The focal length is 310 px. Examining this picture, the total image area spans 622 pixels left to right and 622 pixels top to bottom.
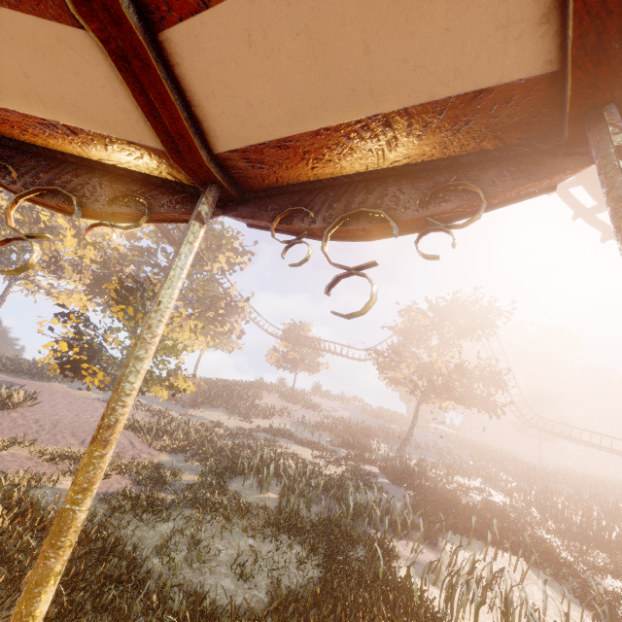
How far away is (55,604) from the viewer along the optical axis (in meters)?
4.39

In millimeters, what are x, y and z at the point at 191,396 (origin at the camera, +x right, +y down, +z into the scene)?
(-12920, 9229, 33750)

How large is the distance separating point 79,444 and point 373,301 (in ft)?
58.1

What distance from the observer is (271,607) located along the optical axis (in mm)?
5445

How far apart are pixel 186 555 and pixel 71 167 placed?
8026mm

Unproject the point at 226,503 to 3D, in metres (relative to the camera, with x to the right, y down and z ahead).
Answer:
(-2.59, 5.94, 9.57)

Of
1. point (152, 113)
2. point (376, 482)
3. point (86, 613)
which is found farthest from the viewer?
point (376, 482)

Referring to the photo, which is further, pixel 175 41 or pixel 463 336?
pixel 463 336

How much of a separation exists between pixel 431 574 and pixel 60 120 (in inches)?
523

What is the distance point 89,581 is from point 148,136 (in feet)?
24.1

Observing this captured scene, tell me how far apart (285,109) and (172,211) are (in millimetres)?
1101

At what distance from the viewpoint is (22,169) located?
2045 millimetres

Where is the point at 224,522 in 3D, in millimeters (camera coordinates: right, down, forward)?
(-2441, 5931, 8727)

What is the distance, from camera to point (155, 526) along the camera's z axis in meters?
7.43

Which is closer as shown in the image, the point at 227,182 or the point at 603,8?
the point at 603,8

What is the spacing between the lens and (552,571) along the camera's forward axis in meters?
11.9

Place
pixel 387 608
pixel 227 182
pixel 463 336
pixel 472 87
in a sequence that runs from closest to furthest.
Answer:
pixel 472 87 → pixel 227 182 → pixel 387 608 → pixel 463 336

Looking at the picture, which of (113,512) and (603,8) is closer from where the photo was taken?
(603,8)

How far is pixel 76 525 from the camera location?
1.22m

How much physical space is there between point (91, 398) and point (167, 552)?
76.9ft

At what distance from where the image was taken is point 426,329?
27172 mm

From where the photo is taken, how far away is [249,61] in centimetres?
124

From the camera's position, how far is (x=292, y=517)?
394 inches
